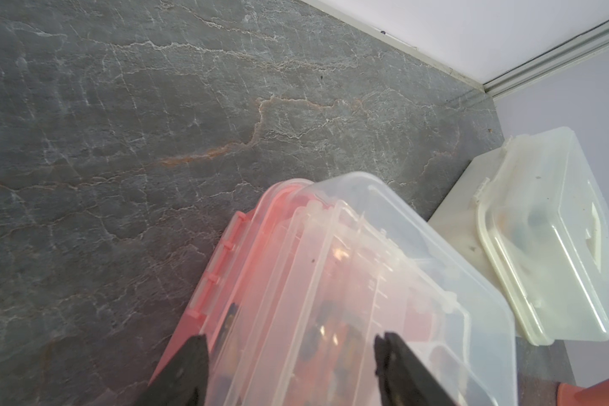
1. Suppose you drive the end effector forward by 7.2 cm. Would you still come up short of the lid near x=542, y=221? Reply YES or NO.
YES
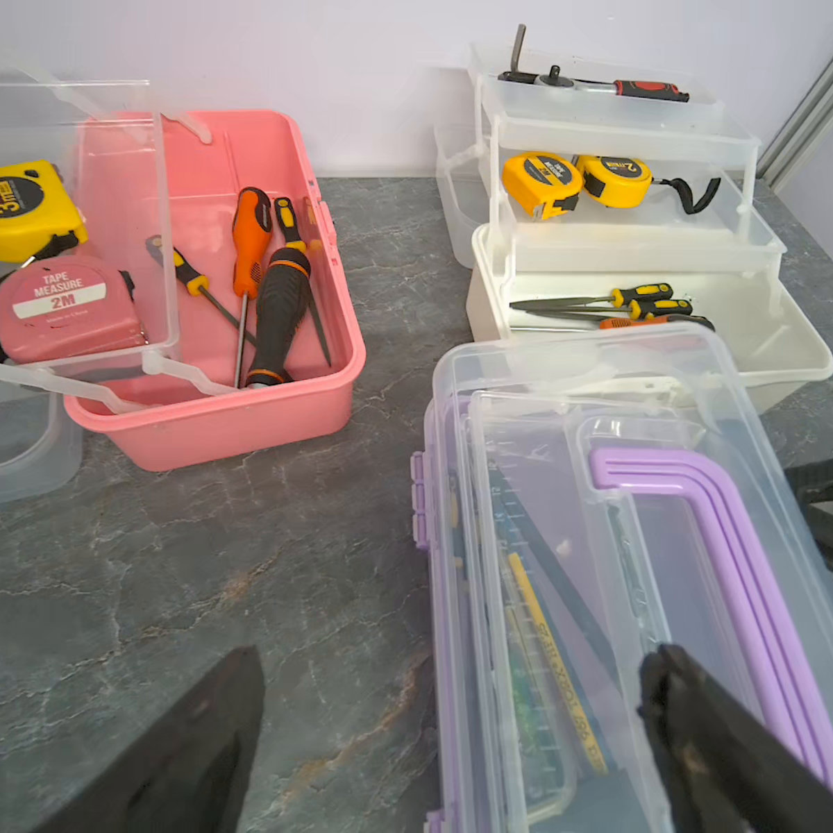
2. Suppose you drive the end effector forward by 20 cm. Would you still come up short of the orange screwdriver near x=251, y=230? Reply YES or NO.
YES
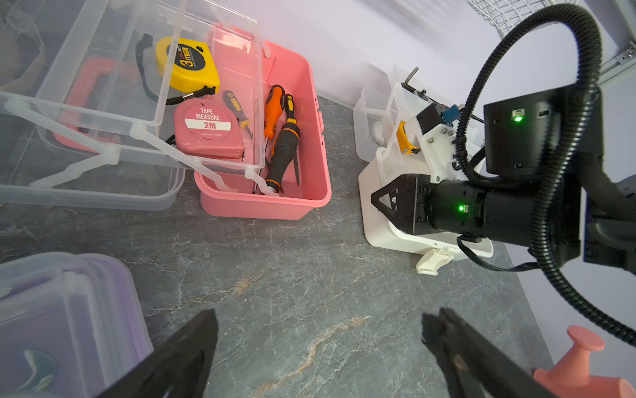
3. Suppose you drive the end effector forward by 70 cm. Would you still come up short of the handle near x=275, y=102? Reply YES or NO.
NO
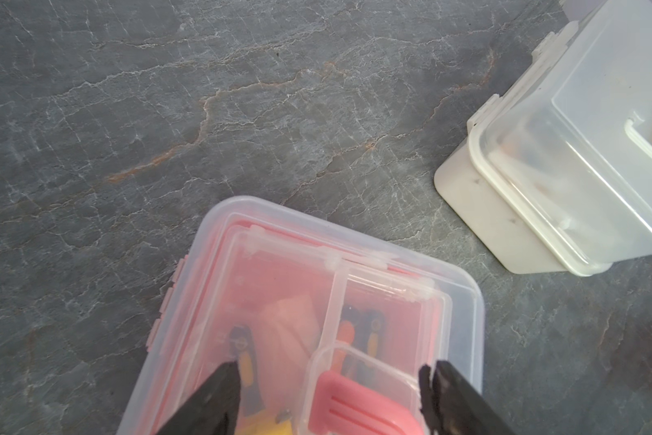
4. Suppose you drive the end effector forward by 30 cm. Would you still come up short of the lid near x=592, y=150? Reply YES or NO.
NO
